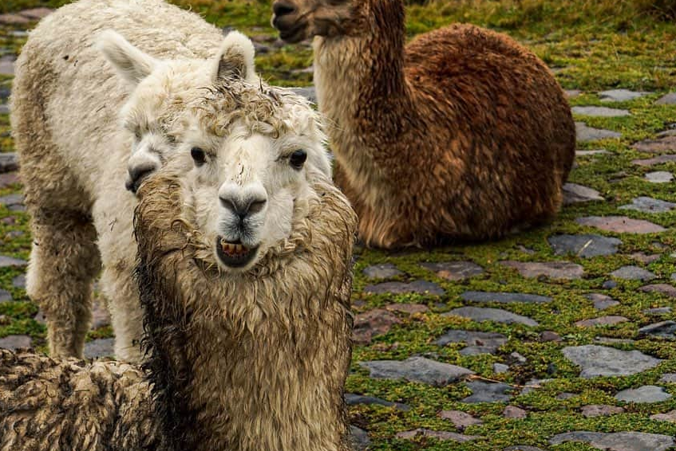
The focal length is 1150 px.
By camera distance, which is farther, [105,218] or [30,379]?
[105,218]

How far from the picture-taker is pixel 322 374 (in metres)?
2.87

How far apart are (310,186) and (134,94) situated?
1051 mm

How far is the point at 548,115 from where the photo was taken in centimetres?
656

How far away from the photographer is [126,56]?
3723 millimetres

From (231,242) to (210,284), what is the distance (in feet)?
0.56

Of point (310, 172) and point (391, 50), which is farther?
point (391, 50)

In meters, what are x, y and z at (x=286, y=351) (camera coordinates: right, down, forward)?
(-0.12, 0.30, 2.78)

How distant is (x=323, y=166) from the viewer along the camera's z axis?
2.90 m

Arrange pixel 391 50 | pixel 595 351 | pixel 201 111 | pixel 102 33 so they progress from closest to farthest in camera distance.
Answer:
pixel 201 111 → pixel 102 33 → pixel 595 351 → pixel 391 50

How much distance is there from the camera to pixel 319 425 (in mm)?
2891

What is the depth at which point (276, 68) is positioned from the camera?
9.53 m

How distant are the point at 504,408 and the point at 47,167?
214 centimetres

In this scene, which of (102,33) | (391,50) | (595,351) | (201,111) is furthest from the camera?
(391,50)

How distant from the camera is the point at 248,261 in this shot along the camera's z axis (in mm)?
2605

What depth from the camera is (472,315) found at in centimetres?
524

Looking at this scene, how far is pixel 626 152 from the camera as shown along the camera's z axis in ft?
24.0

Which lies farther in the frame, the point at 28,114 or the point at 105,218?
the point at 28,114

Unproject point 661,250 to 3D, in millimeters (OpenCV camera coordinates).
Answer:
(1629, 127, 5816)

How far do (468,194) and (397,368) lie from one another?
5.68 ft

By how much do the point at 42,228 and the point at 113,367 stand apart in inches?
73.9

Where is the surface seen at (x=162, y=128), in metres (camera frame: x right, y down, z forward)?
(-0.52, -0.29, 3.41)

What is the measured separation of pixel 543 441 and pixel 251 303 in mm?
1658
